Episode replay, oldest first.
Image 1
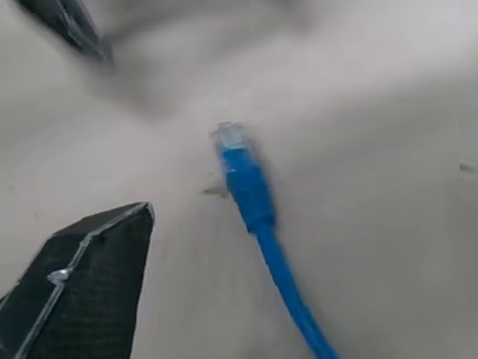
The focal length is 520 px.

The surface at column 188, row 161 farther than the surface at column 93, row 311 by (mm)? 99 mm
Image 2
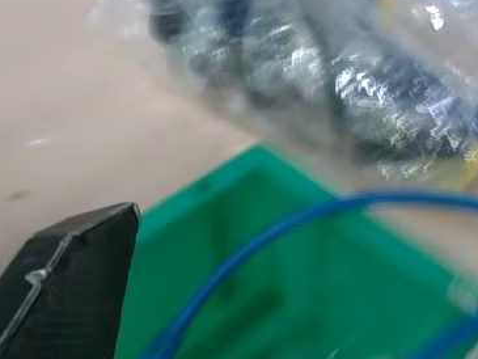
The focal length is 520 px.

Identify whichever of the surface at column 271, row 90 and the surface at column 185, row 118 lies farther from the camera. the surface at column 185, row 118
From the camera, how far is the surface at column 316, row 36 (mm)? 316 mm
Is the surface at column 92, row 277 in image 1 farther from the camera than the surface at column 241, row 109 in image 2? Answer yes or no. no
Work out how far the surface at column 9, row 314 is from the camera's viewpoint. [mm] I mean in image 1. 66 mm
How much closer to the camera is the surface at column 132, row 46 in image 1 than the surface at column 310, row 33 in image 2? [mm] 102 mm
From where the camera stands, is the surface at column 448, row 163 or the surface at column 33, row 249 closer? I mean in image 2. the surface at column 33, row 249
